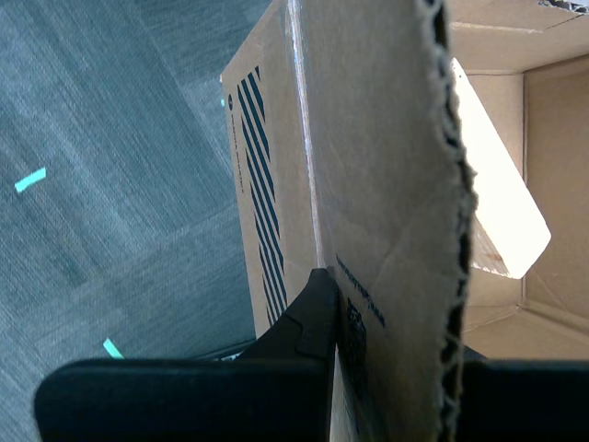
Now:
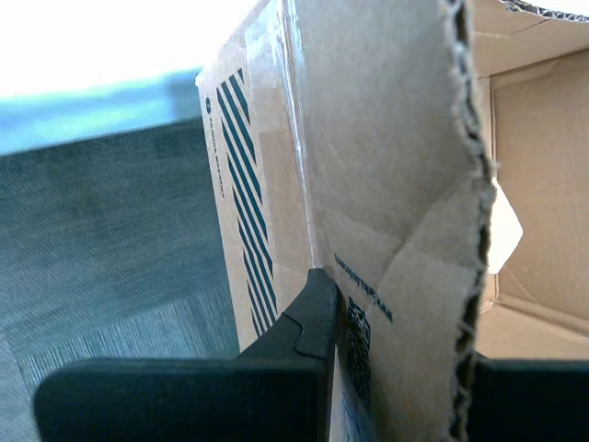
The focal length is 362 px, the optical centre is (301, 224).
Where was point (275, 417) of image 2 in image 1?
on the gripper
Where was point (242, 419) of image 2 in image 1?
on the gripper
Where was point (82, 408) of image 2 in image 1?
on the gripper
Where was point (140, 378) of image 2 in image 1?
on the gripper
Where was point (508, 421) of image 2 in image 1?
on the gripper
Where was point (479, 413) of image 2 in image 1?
on the gripper
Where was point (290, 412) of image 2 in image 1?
on the gripper
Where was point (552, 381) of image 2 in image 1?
on the gripper
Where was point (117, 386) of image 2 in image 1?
on the gripper
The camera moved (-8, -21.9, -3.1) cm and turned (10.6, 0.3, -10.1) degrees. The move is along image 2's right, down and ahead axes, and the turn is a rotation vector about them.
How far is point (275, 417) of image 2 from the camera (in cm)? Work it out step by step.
In image 1: it moves with the camera, so can't triangulate
Estimated depth ≈ 3.5 cm
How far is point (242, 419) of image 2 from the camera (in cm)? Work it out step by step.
In image 1: it moves with the camera, so can't triangulate
Estimated depth ≈ 3.5 cm
